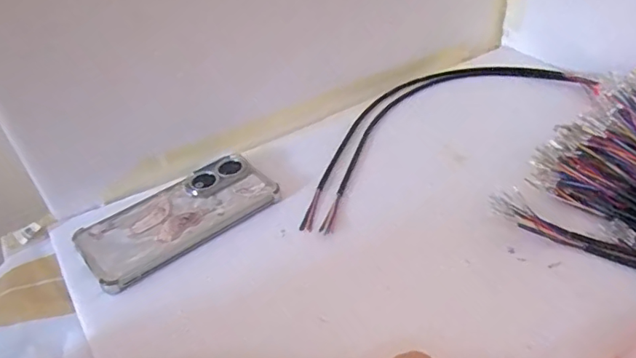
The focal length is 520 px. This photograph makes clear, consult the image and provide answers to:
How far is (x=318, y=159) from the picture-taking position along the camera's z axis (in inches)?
19.51

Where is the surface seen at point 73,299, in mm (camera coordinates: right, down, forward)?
(-182, 90, 384)

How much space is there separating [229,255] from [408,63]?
0.326 meters

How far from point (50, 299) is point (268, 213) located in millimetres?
181

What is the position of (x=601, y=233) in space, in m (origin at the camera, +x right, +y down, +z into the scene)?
(0.223, 0.043, 0.407)

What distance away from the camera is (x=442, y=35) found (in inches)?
24.09

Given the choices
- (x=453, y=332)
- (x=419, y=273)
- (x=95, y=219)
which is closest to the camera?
(x=453, y=332)

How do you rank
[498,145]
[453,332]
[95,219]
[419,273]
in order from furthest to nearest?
[498,145]
[95,219]
[419,273]
[453,332]

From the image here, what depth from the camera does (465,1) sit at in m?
0.600

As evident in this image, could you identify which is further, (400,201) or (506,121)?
(506,121)

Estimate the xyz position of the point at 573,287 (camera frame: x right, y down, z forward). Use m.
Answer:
(0.187, 0.080, 0.378)

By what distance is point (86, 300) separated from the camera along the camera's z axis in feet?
1.255

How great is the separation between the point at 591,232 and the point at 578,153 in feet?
0.227

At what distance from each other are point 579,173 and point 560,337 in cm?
15.4

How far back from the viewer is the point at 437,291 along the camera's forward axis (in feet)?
1.258

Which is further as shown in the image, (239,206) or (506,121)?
(506,121)

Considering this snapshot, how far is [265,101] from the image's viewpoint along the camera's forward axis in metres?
0.517

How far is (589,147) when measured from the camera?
0.434 meters

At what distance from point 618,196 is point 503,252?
0.110 meters

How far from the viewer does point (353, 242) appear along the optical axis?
418mm

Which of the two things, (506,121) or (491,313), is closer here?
(491,313)

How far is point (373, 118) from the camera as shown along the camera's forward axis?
55.1cm

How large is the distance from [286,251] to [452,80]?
1.004 ft
